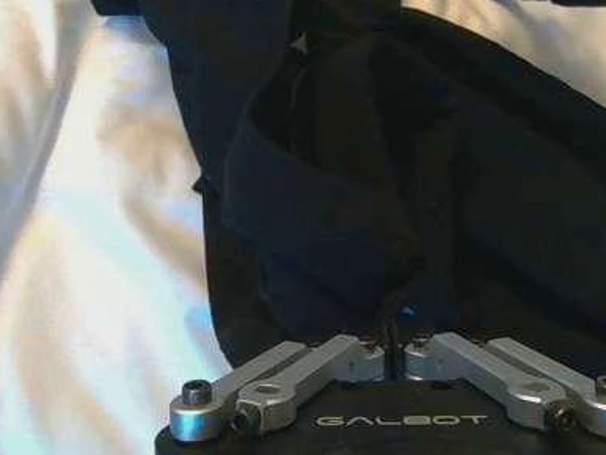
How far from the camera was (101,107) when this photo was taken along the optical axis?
1.268 ft

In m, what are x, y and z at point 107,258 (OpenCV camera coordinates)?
(-0.106, 0.016, 0.346)

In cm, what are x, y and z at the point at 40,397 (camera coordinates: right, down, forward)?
(-12.7, 8.2, 31.6)

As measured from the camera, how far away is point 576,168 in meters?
0.35

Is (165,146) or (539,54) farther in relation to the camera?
(539,54)

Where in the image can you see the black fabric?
(473, 195)

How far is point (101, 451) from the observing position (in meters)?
0.31

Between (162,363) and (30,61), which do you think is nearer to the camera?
(162,363)

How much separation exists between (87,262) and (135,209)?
0.126ft

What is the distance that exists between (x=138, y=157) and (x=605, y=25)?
0.37 metres

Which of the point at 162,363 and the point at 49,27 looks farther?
the point at 49,27

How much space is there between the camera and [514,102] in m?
0.37

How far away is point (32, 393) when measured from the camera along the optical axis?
1.037 ft

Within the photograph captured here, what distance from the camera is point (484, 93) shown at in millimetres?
373

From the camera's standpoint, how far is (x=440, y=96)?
0.36 m

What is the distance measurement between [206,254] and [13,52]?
188mm

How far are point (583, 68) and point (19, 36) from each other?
39.0 cm

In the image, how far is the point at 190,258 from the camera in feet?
1.13
